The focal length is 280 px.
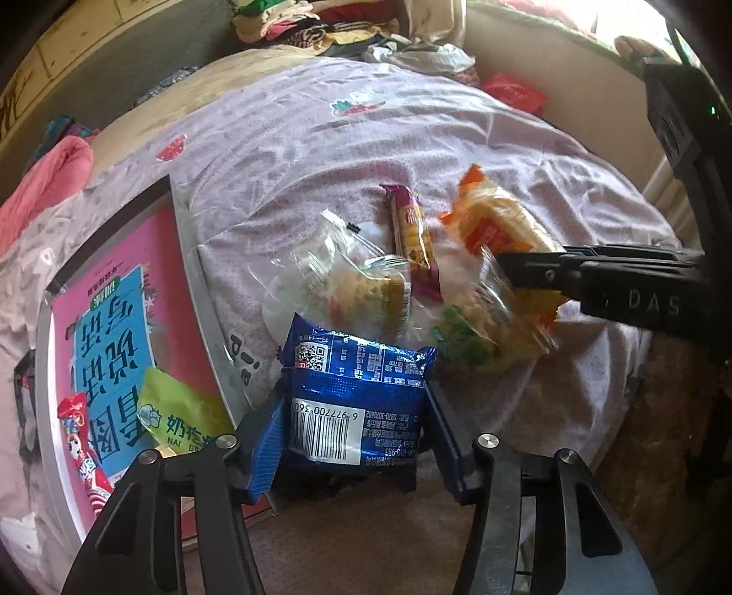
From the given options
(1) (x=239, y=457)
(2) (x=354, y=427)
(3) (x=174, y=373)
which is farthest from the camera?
(3) (x=174, y=373)

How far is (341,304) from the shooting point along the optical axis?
0.132m

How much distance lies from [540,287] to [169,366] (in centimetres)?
22.0

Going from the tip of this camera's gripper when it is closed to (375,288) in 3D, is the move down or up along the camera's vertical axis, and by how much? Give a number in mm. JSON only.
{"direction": "up", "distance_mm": 46}

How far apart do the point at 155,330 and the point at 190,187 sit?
17.2 cm

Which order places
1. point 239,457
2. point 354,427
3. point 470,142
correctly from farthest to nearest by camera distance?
point 470,142, point 354,427, point 239,457

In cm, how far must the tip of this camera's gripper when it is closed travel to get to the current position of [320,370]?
3.7

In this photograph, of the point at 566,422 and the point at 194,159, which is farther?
the point at 194,159

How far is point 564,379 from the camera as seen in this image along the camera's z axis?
5.28 inches

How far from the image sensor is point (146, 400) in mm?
124

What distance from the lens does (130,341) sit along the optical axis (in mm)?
164

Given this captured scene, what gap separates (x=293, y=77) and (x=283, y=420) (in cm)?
59.5

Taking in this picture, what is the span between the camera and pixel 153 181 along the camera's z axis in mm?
272

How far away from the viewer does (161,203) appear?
0.220m

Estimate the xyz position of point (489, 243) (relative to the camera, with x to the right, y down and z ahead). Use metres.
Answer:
(0.072, -0.039, 0.142)

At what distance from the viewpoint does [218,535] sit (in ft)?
0.129

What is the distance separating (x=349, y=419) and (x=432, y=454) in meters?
0.060

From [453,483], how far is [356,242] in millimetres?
125

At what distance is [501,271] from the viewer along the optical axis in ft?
0.429

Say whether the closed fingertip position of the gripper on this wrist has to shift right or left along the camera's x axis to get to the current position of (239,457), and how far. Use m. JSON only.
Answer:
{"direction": "left", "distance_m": 0.035}

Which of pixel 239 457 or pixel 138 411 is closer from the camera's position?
pixel 239 457

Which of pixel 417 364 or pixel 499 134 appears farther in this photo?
pixel 499 134

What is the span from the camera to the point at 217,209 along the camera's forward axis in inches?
8.61

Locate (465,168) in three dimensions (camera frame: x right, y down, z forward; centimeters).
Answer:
(9.5, -13.2, 21.9)

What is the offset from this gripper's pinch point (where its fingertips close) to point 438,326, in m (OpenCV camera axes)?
(0.038, -0.029, 0.000)

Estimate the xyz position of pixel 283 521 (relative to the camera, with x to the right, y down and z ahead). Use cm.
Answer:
(-4.1, 11.0, 11.6)
